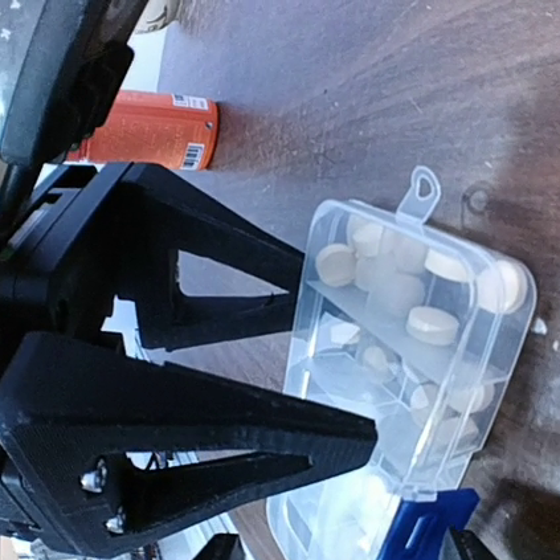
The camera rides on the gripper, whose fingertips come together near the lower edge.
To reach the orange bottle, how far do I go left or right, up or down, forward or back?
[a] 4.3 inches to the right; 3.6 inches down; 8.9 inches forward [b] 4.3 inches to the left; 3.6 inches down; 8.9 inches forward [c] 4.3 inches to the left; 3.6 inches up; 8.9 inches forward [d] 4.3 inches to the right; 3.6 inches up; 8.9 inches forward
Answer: c
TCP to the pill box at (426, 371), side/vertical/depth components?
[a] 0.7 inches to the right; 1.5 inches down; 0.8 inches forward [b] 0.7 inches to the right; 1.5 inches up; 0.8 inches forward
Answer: b
